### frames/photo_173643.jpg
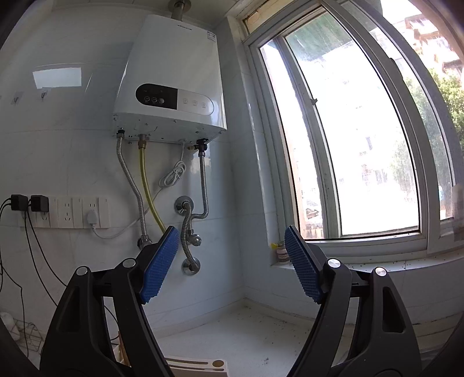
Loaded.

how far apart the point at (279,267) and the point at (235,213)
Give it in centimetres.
about 27.3cm
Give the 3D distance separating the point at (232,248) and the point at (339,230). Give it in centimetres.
about 39.7cm
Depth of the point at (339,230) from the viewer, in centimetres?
about 48.4cm
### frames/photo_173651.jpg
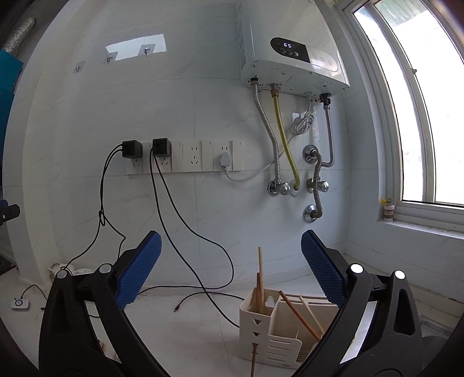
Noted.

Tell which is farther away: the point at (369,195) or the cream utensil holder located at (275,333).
the point at (369,195)
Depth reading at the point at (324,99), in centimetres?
about 51.0cm
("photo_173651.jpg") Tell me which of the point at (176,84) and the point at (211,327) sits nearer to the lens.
the point at (211,327)
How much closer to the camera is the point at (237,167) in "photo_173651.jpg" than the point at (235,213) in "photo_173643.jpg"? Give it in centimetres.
18.4cm
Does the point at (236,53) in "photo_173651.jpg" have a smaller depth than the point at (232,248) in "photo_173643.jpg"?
yes
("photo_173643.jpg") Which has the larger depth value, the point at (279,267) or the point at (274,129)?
the point at (274,129)
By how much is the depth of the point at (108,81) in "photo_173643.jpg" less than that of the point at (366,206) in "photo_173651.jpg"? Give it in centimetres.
7.1cm
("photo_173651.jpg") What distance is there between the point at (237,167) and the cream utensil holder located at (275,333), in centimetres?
about 43.3cm
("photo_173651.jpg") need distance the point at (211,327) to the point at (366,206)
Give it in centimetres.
about 65.9cm
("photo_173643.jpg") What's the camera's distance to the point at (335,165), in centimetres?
about 51.5cm
